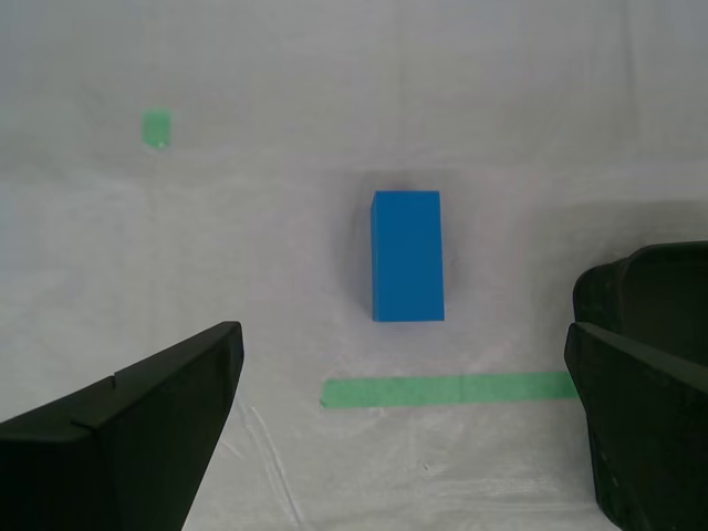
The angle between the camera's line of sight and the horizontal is 83°.
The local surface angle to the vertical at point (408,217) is 89°.
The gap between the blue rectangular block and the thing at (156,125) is 0.146 metres.
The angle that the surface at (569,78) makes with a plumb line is 90°.
